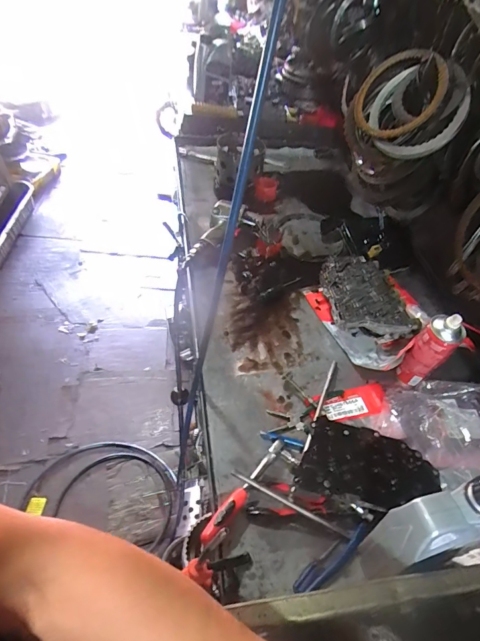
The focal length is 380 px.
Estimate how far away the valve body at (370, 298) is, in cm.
87.1
